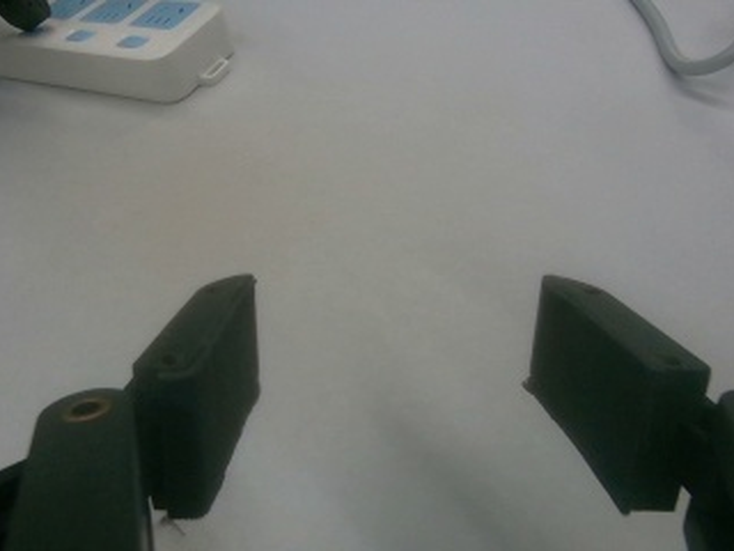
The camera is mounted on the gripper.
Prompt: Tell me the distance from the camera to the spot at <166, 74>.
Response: Approx. 27.2 centimeters.

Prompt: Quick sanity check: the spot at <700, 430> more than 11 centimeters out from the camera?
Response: Nope.

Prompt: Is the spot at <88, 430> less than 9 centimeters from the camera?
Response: Yep.

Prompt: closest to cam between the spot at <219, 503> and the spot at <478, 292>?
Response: The spot at <219, 503>.

